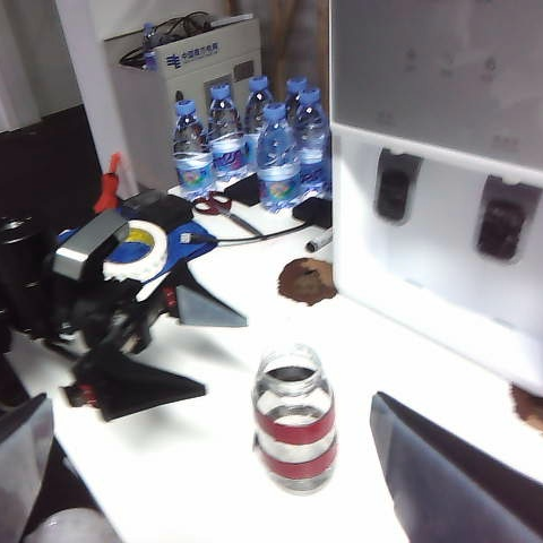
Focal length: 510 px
grip width for the bottle at column 278, row 163 - 0.061 m
the bottle at column 278, row 163 long side - 0.162 m
